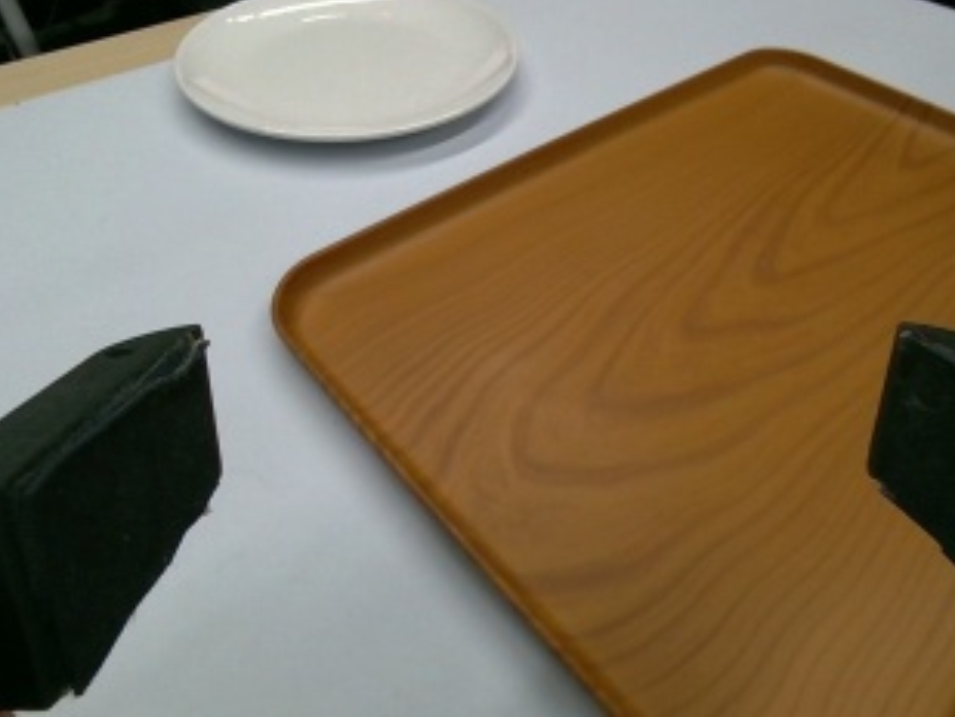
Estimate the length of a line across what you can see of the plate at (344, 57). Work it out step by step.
Physical size ≈ 19.7 cm
Edge pixels: (174, 60), (517, 60)
Apparent size = 517 - 174 = 343 px
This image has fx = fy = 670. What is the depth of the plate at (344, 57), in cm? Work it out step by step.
Distance from the camera = focal length · physical size / apparent size = 670 · 19.7 / 343 = 38.5 cm
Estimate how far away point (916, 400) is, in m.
0.086
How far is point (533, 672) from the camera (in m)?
0.187
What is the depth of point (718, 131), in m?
0.374
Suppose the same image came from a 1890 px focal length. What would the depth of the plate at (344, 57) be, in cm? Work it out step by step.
Distance from the camera = focal length · physical size / apparent size = 1890 · 19.7 / 343 = 108.6 cm
